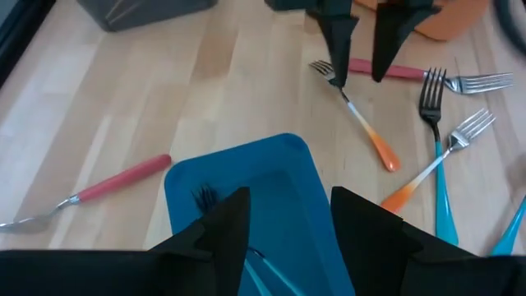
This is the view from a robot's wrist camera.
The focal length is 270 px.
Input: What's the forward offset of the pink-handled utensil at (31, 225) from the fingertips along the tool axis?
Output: roughly 131 millimeters
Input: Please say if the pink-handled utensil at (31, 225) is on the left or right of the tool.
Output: left
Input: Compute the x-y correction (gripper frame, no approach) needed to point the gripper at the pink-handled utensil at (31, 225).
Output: left by 252 millimeters and down by 110 millimeters
